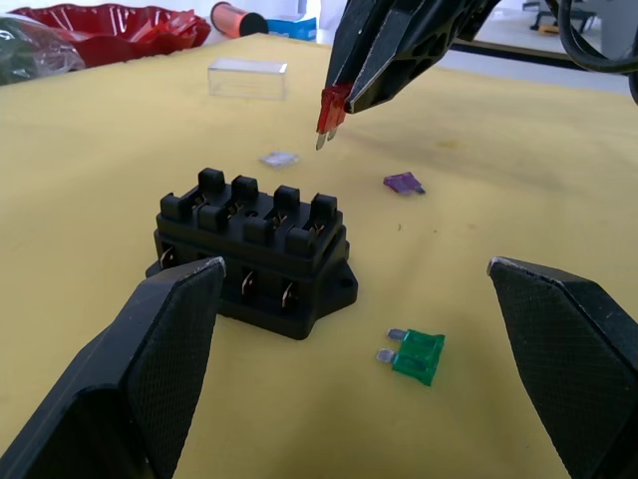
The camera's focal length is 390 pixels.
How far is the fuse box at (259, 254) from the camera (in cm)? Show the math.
True size ≈ 7.9 cm
Endpoints: (155, 230), (355, 277)
Size in the image = √((355 - 155)² + (277 - 230)²) = 205 px
Distance from the camera = focal length · true size / size in the image = 390 · 7.9 / 205 = 15.0 cm
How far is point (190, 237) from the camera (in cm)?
14.5
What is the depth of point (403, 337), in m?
0.136
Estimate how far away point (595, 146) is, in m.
0.309
